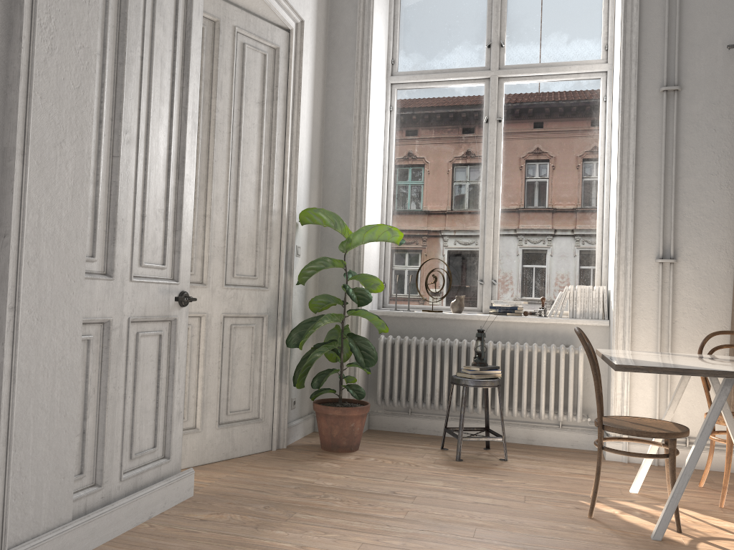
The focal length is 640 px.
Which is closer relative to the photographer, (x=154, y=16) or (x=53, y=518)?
(x=53, y=518)

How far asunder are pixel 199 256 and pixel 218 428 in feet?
3.45

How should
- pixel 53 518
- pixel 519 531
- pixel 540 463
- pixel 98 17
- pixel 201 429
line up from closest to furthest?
1. pixel 53 518
2. pixel 98 17
3. pixel 519 531
4. pixel 201 429
5. pixel 540 463

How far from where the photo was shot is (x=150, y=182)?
2.89 meters

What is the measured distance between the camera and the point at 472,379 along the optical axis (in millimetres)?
4170

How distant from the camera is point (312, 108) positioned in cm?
470

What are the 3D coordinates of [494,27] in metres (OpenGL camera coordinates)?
(1.02, 2.03, -5.10)

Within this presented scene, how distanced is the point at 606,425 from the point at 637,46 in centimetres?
269

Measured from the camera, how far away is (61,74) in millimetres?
2288

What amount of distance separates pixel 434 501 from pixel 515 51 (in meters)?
3.59

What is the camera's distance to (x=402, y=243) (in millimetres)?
4338

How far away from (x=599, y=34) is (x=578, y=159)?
0.98 meters

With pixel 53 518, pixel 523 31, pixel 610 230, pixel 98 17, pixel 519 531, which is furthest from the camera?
pixel 523 31

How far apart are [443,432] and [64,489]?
2.66m

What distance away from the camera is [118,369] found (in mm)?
2674

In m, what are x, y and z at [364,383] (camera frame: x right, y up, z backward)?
(-0.02, -0.80, -4.94)

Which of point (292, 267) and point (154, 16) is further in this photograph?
point (292, 267)

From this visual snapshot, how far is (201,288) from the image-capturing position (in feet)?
12.3

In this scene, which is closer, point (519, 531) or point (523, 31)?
point (519, 531)

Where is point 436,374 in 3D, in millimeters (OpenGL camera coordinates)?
(520, -703, -4729)

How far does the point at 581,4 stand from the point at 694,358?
10.0 ft

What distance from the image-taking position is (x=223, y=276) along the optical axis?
3.87m

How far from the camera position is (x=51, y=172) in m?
2.26
